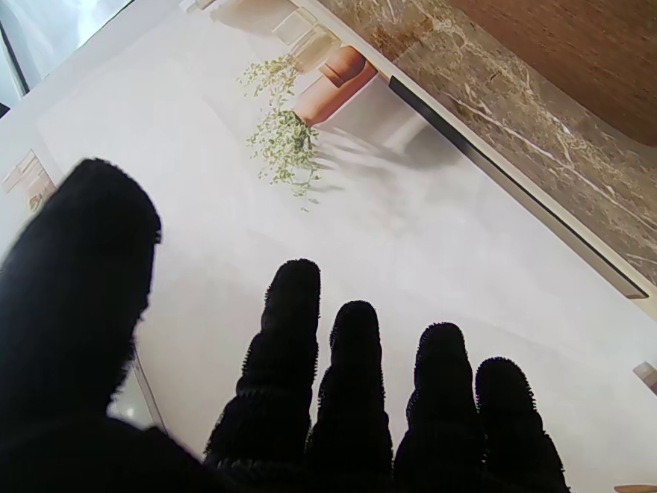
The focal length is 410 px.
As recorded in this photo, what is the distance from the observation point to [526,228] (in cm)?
57.2

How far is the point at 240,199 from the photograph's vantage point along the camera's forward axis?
75.3 cm

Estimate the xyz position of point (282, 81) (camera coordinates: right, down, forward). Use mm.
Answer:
(-89, -319, 798)

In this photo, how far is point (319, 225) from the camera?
27.13 inches

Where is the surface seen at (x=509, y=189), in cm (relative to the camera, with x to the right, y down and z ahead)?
(24.8, -7.8, 56.3)

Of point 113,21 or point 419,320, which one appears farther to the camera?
point 113,21

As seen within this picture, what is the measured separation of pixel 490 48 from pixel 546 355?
37.3 centimetres

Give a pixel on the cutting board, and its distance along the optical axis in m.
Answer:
(626, 49), 0.230 m

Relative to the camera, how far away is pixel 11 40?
2.37m

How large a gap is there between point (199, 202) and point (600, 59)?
2.199 ft

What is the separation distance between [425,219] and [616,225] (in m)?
0.27

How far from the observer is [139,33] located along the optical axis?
0.99 m

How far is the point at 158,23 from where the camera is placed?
0.97 metres

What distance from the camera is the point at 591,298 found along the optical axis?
0.52 metres

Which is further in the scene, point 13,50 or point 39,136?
point 13,50

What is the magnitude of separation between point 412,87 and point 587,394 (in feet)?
1.58

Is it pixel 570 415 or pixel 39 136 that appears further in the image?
pixel 39 136

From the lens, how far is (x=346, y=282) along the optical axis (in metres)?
0.64
